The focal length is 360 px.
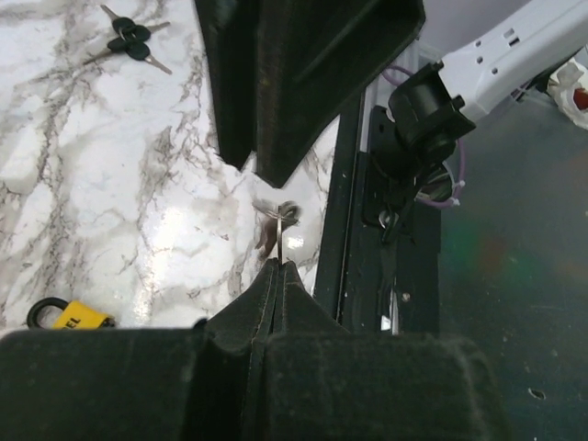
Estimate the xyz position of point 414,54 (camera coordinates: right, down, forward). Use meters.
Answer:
(0.205, -0.296, 0.620)

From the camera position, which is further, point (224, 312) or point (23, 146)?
point (23, 146)

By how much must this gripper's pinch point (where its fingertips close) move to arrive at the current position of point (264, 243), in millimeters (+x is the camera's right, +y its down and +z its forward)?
(-30, 2, 253)

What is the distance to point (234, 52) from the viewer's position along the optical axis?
122mm

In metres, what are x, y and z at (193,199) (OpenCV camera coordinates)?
(-0.114, -0.028, 0.399)

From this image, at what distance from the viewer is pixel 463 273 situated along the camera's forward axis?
46.4 cm

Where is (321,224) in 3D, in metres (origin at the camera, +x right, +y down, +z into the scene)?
(0.030, 0.000, 0.434)

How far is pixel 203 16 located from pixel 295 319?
99mm

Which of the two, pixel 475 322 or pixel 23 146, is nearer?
pixel 23 146

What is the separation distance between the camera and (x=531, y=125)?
25.12 inches

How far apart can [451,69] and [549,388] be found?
1.293 ft

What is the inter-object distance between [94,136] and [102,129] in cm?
1.3

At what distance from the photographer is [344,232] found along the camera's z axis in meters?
0.440

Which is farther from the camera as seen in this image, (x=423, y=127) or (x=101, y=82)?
(x=101, y=82)

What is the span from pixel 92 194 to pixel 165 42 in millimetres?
239

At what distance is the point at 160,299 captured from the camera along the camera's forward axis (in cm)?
34.8

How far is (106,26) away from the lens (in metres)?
0.457

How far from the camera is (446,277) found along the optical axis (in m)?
0.454

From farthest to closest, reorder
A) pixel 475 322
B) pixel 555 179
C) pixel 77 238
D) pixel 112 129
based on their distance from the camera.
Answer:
pixel 555 179
pixel 475 322
pixel 112 129
pixel 77 238

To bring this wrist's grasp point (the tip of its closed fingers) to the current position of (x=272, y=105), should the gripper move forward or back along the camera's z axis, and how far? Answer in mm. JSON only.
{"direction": "back", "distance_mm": 40}

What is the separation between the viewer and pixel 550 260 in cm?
51.9

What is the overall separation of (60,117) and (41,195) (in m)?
0.097

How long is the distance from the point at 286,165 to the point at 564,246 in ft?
1.920

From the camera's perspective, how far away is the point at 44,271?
32.7cm

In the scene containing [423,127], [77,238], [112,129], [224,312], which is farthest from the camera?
[112,129]

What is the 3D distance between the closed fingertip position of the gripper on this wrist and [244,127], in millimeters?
59

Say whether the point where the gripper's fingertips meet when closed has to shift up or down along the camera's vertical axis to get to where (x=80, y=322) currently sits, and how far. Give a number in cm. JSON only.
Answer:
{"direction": "down", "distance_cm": 6.2}
